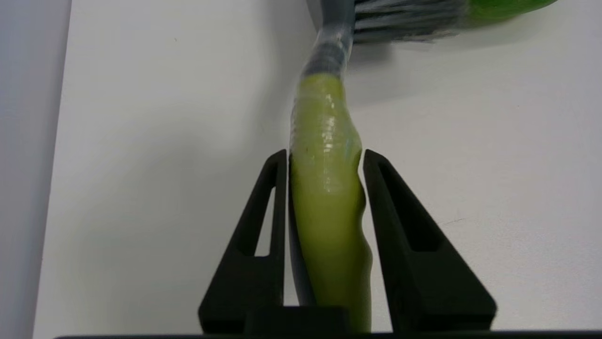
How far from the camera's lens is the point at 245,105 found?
227 mm

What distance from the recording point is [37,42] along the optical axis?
0.802 ft

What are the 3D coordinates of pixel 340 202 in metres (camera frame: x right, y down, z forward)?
(0.011, 0.009, 0.098)

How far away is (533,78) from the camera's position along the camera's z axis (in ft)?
0.671

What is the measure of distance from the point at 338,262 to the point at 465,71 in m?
0.185

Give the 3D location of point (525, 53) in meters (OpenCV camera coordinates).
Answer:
(0.154, -0.084, 0.210)

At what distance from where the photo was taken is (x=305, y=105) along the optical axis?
0.115 meters

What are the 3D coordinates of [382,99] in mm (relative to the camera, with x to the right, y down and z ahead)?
(54, -52, 214)

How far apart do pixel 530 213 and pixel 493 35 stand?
0.129 metres

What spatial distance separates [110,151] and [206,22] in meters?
0.130

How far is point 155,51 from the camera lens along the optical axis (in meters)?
0.252

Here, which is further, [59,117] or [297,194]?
[59,117]

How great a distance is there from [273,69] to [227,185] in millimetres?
95

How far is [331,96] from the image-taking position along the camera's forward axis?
114 mm

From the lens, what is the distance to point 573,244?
0.574 ft

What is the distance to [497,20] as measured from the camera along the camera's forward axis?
0.717 ft

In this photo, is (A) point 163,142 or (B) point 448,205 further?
(A) point 163,142

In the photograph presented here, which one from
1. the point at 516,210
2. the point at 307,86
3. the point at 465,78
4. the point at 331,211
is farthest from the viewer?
the point at 465,78

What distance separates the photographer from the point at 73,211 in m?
0.222

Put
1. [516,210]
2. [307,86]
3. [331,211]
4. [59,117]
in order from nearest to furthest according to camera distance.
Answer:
1. [331,211]
2. [307,86]
3. [516,210]
4. [59,117]

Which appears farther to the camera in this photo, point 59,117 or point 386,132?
point 59,117

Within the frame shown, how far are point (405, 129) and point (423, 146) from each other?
0.054 feet

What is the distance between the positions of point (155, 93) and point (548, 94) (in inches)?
11.19
